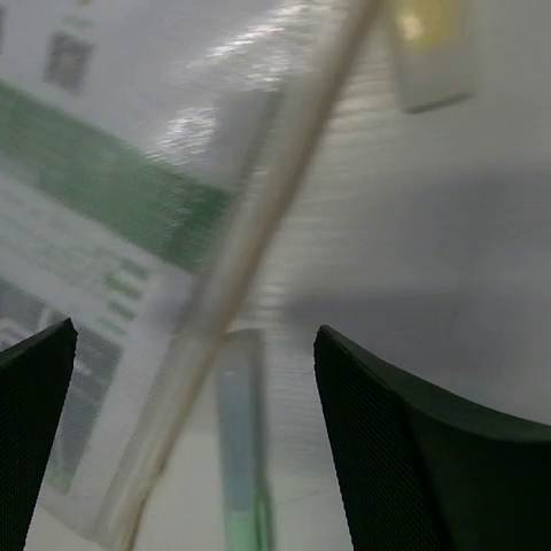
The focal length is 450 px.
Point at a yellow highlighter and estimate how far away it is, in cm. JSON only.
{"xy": [432, 29], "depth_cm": 13.9}
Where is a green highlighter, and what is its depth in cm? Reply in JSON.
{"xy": [240, 356], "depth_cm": 19.0}
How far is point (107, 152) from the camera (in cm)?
18.6
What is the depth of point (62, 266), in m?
0.211
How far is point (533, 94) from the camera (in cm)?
14.4
